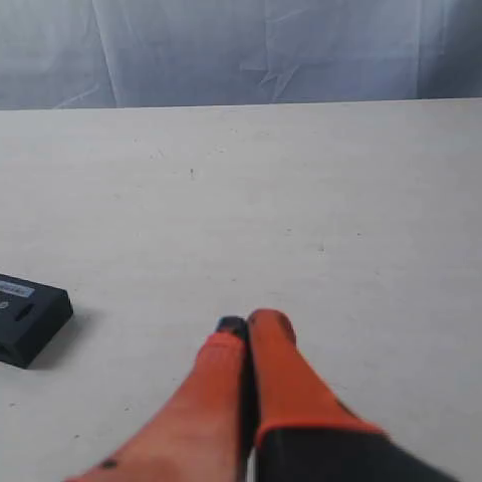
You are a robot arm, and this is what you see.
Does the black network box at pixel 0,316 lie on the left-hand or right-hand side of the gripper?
left

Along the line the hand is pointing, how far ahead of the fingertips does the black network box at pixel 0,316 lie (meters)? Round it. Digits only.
0.19

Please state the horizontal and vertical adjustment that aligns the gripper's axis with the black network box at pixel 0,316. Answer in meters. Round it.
left by 0.16 / down by 0.10

